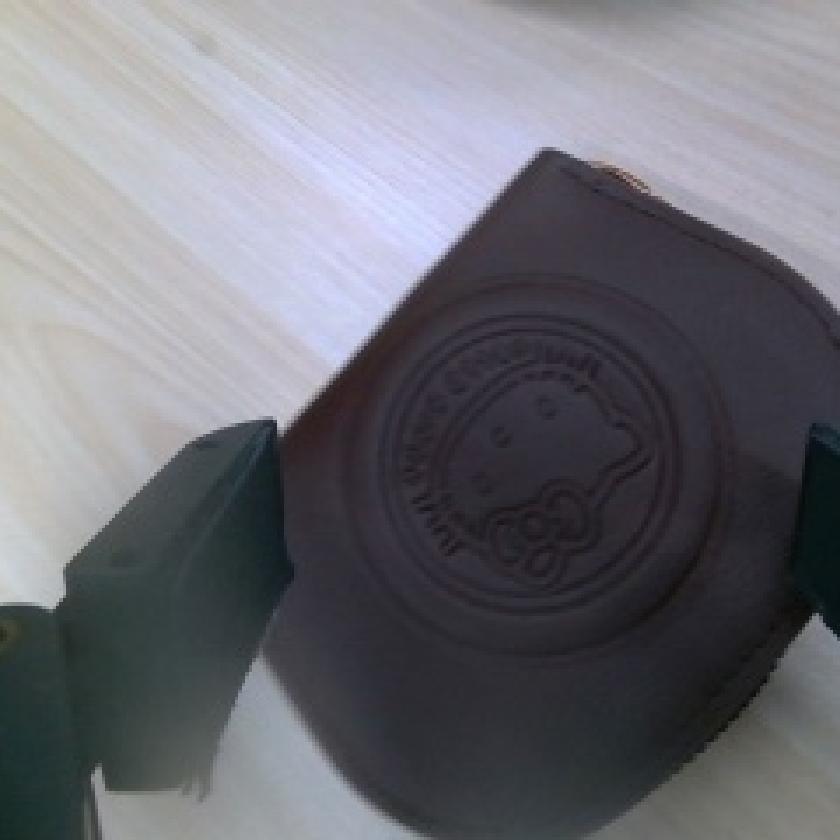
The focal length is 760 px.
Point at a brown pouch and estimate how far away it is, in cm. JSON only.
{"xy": [540, 617], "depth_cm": 11.9}
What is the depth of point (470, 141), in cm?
16.8
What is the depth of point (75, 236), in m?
0.19
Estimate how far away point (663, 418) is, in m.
0.12
